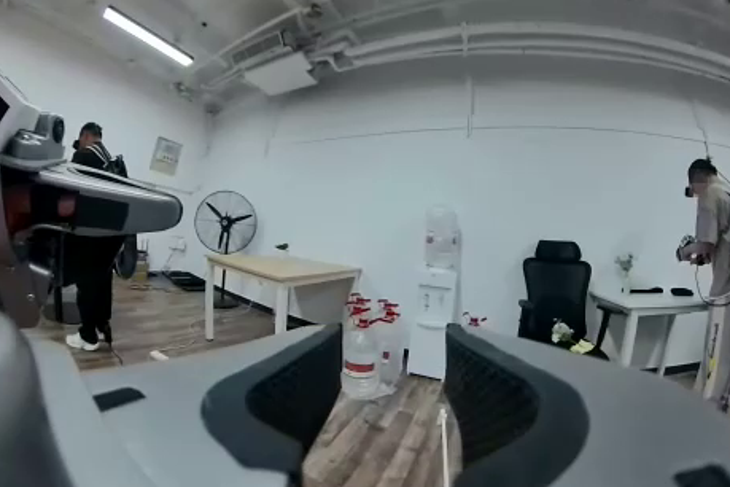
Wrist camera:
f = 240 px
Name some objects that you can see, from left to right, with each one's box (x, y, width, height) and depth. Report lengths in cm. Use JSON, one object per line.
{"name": "black standing fan", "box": [194, 191, 64, 118], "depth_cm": 250.7}
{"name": "light wooden table", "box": [205, 253, 156, 88], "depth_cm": 146.0}
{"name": "clear plastic water jug", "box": [340, 318, 40, 81], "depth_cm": 128.9}
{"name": "clear plastic water jug", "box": [377, 309, 27, 76], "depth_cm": 154.3}
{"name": "white water dispenser", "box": [409, 207, 51, 172], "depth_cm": 168.8}
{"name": "clear plastic water jug", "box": [425, 205, 33, 64], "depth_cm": 177.7}
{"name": "black office chair", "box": [518, 240, 74, 102], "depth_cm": 153.3}

